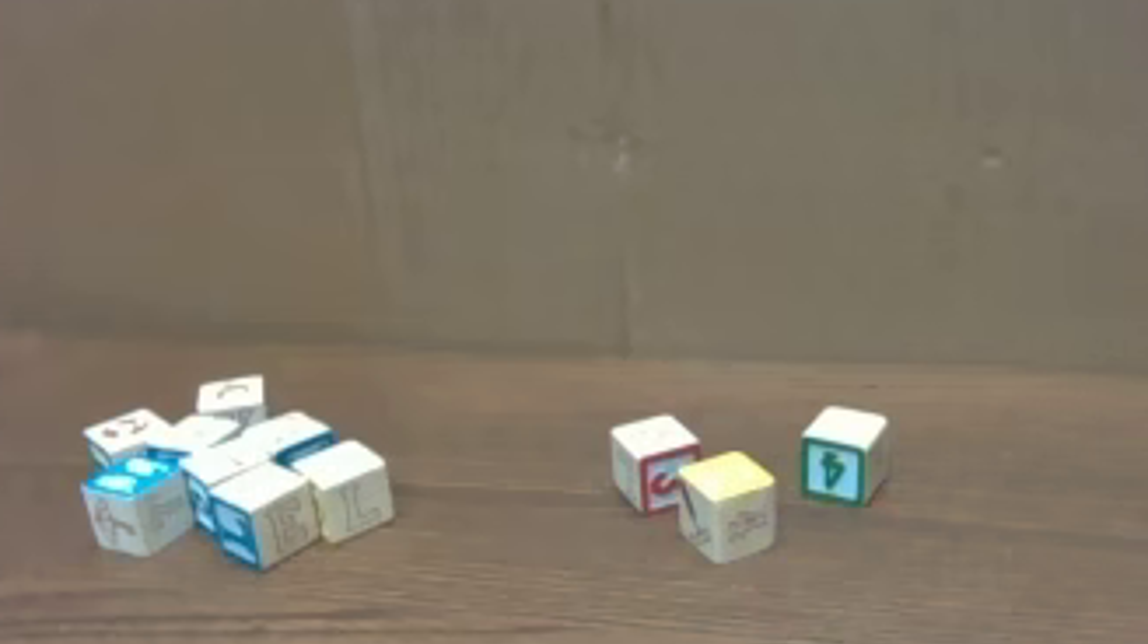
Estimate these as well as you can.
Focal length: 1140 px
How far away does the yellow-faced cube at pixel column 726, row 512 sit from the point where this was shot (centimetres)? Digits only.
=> 44.7
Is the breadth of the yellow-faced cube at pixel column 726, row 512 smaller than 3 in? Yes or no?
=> yes
